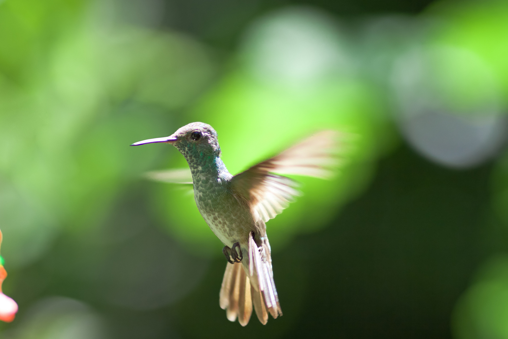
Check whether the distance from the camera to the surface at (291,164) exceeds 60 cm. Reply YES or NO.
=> NO
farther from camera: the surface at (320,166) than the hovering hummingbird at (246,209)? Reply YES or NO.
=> NO
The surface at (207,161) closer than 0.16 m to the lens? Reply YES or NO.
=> NO
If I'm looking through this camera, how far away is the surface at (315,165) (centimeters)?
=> 26.9
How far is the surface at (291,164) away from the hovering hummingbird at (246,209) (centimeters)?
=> 4.3
